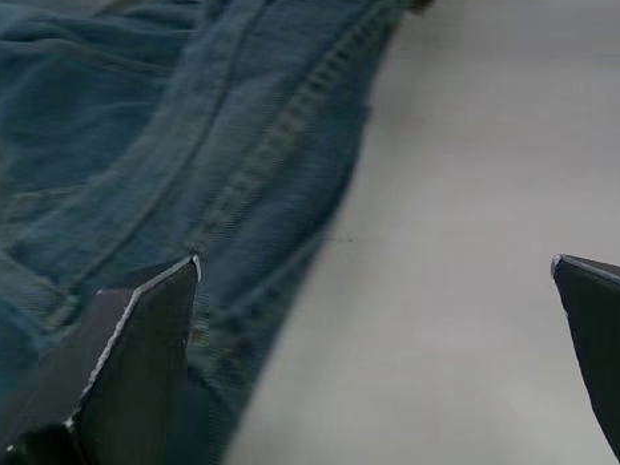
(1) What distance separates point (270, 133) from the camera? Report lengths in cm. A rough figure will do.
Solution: Somewhere near 21 cm.
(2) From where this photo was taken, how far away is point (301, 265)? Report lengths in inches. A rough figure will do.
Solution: I'd say 7 in.
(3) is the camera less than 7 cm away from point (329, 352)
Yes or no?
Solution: No
